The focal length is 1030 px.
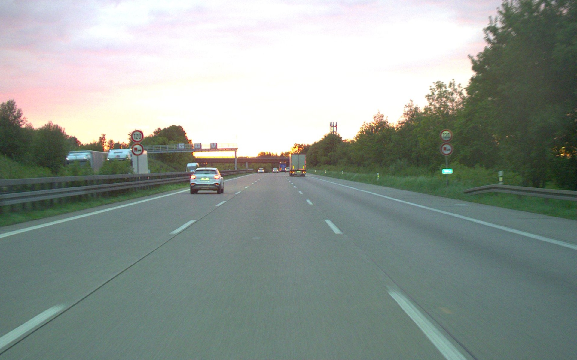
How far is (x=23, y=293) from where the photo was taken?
12395mm

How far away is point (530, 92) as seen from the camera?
49926mm

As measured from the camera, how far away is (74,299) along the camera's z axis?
1179 centimetres

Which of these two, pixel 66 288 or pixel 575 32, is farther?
pixel 575 32

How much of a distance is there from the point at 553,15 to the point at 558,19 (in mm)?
347

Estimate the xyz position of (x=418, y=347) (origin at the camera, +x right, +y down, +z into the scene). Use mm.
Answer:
(1123, 1453, 8768)

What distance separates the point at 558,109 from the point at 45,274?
121 ft

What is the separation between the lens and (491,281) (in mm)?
13820

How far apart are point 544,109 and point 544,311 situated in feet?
141

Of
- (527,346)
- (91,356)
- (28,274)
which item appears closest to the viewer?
(91,356)

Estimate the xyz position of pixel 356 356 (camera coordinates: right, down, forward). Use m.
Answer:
(0.57, 1.46, 8.40)

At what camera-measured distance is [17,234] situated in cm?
2332

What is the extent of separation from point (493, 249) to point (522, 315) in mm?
8505

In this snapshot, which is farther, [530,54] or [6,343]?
[530,54]

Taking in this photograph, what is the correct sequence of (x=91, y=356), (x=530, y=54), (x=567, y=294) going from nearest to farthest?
(x=91, y=356)
(x=567, y=294)
(x=530, y=54)

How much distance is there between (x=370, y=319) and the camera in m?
10.4

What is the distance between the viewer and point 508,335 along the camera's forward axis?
9468mm

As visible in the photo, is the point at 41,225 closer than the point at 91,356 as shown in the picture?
No

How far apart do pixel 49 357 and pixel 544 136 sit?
44.7 meters

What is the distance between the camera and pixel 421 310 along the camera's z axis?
436 inches

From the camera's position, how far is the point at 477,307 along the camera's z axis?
37.1ft

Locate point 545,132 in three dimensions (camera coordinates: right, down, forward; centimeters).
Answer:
(1249, -209, 4970)

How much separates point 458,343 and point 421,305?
240 centimetres
